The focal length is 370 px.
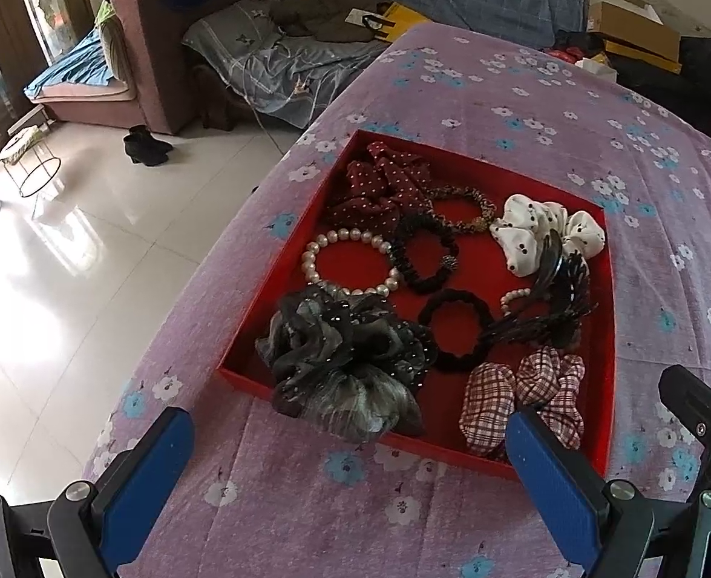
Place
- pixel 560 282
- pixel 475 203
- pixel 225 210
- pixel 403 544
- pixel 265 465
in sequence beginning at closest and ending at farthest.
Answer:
1. pixel 403 544
2. pixel 265 465
3. pixel 560 282
4. pixel 475 203
5. pixel 225 210

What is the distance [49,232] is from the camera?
52.99 inches

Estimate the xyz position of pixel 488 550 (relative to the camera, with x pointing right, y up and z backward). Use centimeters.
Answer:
(7.9, -15.3, -16.9)

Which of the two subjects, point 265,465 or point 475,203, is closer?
point 265,465

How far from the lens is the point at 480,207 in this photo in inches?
11.82

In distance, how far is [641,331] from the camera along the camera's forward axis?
0.25m

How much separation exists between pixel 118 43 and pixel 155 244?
0.99 metres

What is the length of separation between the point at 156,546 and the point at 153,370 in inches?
4.63

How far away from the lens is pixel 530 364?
212mm

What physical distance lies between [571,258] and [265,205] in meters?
0.24

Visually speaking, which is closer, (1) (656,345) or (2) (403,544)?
(2) (403,544)

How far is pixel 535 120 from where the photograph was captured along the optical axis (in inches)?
15.92

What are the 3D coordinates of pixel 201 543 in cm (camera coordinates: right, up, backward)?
(-8.9, -14.6, -16.5)

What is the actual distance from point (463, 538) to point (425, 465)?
0.171ft

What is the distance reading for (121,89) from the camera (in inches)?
54.13

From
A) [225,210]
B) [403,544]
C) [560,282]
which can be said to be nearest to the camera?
[403,544]

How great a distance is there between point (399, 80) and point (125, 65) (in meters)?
1.58

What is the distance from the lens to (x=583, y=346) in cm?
23.9

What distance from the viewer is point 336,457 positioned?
0.20 m

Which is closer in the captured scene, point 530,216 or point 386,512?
point 386,512

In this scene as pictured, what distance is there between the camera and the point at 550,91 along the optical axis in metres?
0.46

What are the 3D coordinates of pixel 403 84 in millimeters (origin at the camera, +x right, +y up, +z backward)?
(62, 261, -422)

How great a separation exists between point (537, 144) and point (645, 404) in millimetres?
303
